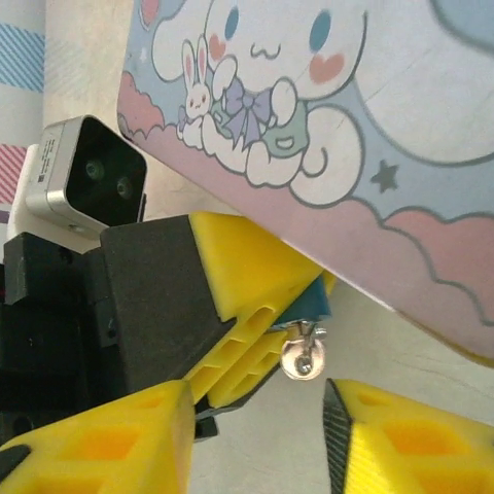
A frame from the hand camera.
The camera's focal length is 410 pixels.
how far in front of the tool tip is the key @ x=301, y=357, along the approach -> 2.7 cm
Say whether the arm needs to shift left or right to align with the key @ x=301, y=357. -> Right
